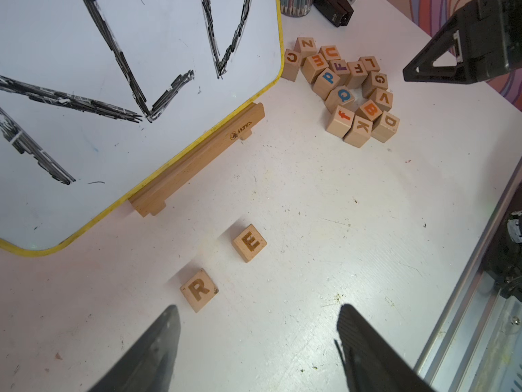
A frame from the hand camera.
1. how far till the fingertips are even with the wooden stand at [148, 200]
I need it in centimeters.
14.5 centimeters.
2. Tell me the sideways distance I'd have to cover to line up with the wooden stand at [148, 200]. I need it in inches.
Probably 4.5 inches left.
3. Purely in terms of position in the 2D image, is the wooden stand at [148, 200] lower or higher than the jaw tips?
In the 2D image, the wooden stand at [148, 200] appears higher than the jaw tips.
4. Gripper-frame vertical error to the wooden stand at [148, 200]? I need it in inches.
Shift 1.1 inches down.
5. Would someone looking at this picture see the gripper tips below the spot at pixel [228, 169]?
Yes.
